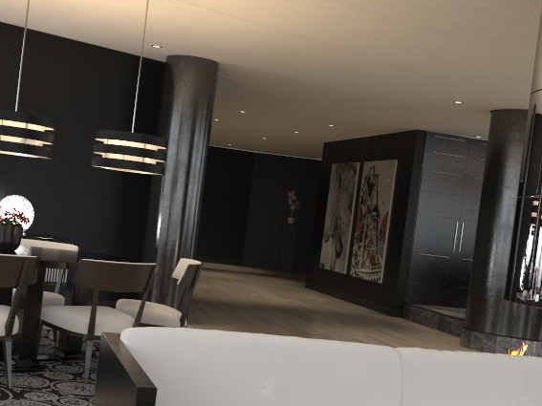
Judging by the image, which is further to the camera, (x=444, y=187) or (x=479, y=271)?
(x=444, y=187)

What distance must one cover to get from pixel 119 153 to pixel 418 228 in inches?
284

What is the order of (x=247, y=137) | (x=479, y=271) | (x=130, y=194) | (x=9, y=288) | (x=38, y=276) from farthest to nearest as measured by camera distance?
(x=247, y=137)
(x=479, y=271)
(x=130, y=194)
(x=9, y=288)
(x=38, y=276)

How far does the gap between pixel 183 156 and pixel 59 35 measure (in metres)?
1.69

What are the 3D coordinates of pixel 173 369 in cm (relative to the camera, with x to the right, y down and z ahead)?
(-31, 52, 263)

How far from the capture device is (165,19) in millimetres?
7065

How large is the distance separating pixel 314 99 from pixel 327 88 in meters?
1.00

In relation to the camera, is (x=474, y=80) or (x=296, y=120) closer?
(x=474, y=80)

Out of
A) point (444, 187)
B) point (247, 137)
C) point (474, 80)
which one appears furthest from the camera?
point (247, 137)

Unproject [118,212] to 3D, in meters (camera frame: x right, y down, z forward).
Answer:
(-1.62, 0.10, 8.86)

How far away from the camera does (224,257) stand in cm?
1996

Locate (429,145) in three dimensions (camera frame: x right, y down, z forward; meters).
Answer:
(2.29, -0.82, 12.35)

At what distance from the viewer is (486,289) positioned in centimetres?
957

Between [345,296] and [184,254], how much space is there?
5.85 metres

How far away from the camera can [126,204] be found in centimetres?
892

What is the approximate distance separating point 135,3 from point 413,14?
215 centimetres

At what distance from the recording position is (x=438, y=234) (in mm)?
12419

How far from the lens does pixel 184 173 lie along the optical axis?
28.1 ft

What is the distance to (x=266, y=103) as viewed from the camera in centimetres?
1148

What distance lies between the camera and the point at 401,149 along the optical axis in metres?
12.7

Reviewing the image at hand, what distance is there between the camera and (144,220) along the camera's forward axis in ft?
29.8

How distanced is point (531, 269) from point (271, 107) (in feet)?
24.7

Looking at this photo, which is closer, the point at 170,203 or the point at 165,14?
the point at 165,14
